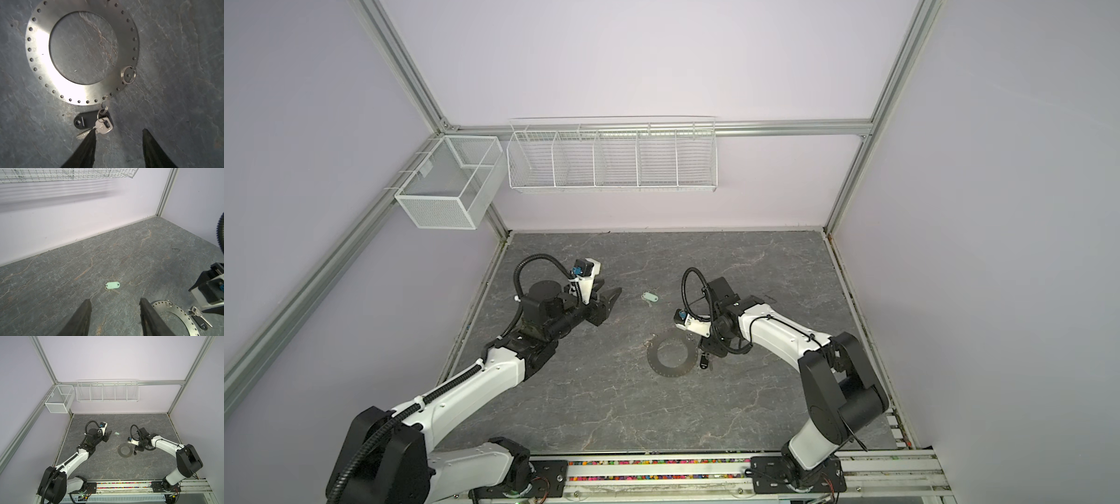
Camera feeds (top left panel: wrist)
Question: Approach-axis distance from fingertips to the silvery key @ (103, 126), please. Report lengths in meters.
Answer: 0.032 m

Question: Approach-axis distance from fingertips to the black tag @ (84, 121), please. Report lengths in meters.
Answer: 0.032 m

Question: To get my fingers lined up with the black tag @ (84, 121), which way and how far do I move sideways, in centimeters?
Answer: 4.8 cm to the left

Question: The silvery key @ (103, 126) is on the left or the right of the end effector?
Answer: Left

